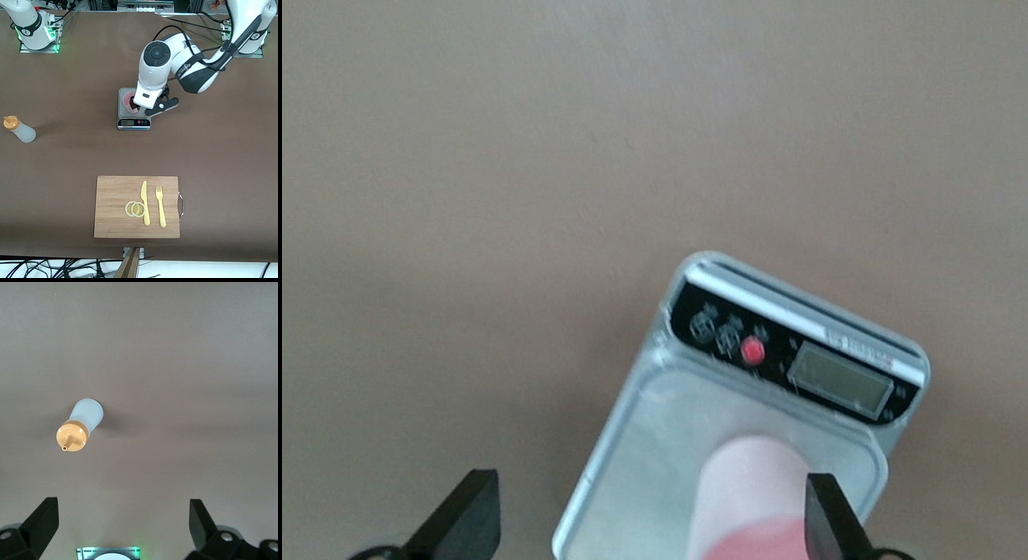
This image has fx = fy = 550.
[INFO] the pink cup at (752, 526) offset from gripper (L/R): 1.4 inches right
